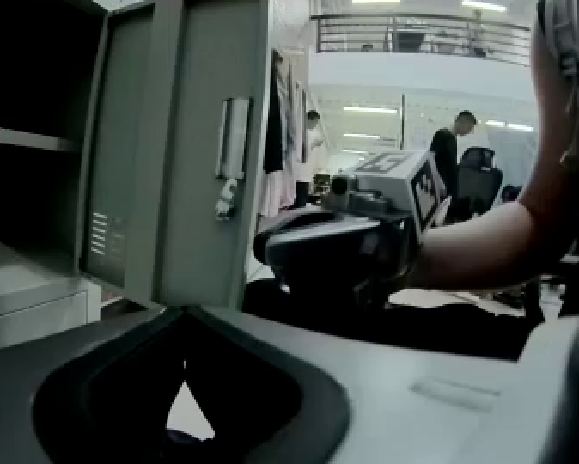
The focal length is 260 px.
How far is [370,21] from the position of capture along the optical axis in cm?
355.5

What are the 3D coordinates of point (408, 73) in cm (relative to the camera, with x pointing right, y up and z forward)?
(189.3, 220.6, 350.3)

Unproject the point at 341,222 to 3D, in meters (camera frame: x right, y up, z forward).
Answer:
(0.040, 0.007, 0.213)

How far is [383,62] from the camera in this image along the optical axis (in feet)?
11.575

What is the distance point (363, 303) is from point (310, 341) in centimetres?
18.8

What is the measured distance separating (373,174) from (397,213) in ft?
0.140

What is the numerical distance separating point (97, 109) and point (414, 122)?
4324 mm

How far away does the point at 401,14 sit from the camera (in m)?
3.433

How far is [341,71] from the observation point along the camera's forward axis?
11.782ft

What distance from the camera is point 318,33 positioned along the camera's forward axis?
11.424ft

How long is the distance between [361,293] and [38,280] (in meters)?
0.383

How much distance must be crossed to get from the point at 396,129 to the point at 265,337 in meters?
4.315

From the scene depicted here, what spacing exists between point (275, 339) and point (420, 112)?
176.54 inches

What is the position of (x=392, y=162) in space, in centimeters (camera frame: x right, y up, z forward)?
(9.9, 6.2, 24.8)

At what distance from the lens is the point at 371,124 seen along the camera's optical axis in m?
3.816

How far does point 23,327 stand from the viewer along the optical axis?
213 mm

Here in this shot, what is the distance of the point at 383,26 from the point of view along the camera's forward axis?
3.542 meters

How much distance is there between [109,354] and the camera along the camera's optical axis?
0.195 feet
